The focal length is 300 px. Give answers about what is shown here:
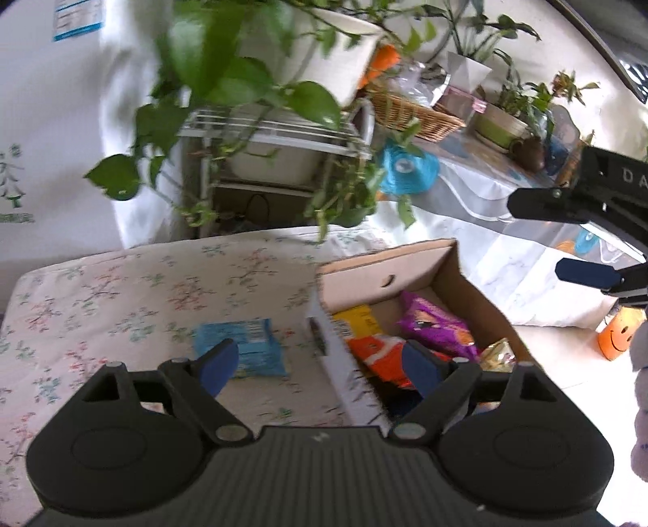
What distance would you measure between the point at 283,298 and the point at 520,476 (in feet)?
1.016

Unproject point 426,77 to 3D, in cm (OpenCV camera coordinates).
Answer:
(21.3, -39.0, 48.4)

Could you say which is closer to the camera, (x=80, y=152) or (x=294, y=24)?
(x=294, y=24)

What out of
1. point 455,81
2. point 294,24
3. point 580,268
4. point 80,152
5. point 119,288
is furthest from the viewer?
point 455,81

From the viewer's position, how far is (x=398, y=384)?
20.5 cm

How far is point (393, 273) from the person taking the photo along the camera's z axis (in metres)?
0.312

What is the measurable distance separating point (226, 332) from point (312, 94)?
234 mm

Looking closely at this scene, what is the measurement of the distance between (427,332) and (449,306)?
0.410ft

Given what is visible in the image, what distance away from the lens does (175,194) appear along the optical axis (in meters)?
0.509

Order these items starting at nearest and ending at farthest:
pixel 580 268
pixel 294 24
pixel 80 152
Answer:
pixel 580 268, pixel 294 24, pixel 80 152

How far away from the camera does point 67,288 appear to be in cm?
26.8

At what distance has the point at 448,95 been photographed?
0.548 metres

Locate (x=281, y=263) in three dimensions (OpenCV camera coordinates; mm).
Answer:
(-48, -11, 378)

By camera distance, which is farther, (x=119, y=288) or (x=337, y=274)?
(x=119, y=288)

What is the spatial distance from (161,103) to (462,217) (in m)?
0.503

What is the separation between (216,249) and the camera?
0.371 meters

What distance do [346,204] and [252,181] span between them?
28.7cm

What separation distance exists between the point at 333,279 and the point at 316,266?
0.126 m

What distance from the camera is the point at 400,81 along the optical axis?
39.4 centimetres

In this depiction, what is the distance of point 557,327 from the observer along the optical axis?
83.8 centimetres

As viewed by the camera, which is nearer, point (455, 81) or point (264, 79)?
point (264, 79)

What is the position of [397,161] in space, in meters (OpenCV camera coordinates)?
(0.114, -0.163, 0.415)

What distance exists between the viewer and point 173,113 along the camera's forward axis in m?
0.247
